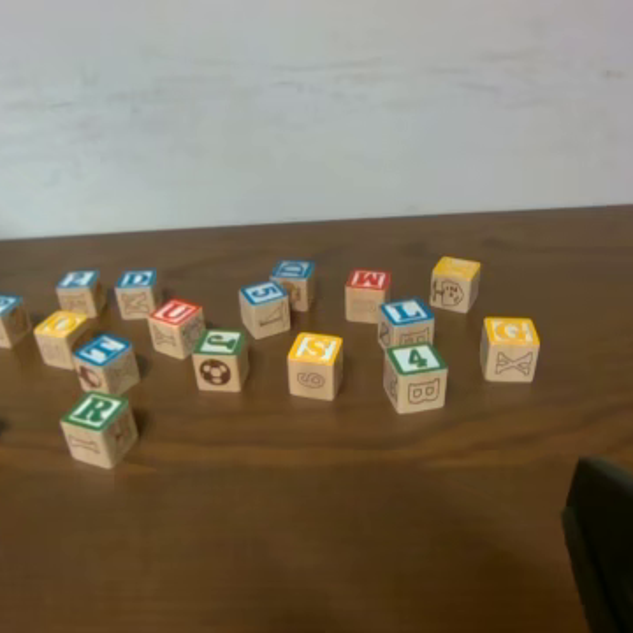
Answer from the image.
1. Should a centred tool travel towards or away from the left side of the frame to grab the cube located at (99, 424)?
Towards
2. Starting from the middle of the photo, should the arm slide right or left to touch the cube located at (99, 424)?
Left
